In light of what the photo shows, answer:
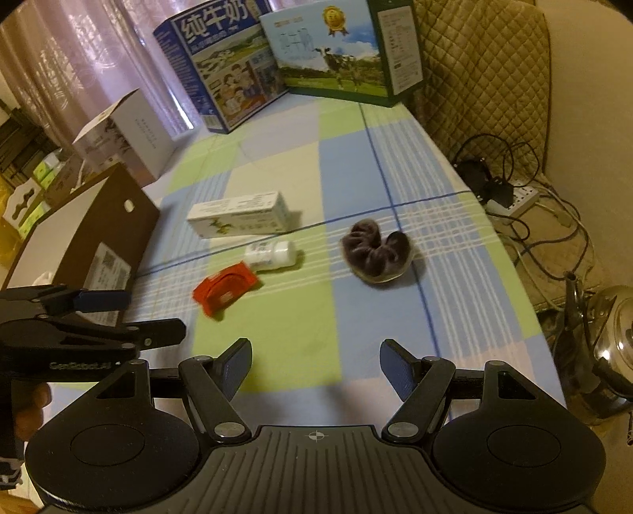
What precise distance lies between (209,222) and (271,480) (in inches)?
12.92

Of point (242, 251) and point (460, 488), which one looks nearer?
point (460, 488)

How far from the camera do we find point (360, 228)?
0.809ft

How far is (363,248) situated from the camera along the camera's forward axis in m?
0.233

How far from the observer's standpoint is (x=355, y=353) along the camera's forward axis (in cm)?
22.6

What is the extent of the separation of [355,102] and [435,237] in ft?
1.106

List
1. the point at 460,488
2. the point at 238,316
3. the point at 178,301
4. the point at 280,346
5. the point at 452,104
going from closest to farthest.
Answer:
1. the point at 460,488
2. the point at 280,346
3. the point at 238,316
4. the point at 178,301
5. the point at 452,104

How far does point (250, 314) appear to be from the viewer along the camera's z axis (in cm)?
27.8

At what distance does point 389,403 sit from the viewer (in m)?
0.194

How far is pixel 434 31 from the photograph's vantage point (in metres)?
0.426

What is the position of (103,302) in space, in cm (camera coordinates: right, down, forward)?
(-18.3, 2.6, 20.5)

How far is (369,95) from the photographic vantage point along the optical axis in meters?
0.427

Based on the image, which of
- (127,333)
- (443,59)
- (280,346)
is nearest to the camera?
(127,333)

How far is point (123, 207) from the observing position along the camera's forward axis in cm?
35.3

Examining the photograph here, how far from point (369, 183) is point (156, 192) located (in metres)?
0.405

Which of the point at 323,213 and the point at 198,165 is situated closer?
the point at 323,213

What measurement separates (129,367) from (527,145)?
891 mm

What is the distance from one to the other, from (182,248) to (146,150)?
0.296 m

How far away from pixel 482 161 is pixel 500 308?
2.003 ft

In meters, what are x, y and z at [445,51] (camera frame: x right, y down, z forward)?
(0.271, -0.463, 0.450)

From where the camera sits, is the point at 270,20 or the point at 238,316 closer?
the point at 238,316

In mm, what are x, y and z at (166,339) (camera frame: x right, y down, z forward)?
(-99, 45, 175)

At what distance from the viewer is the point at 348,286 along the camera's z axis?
264mm
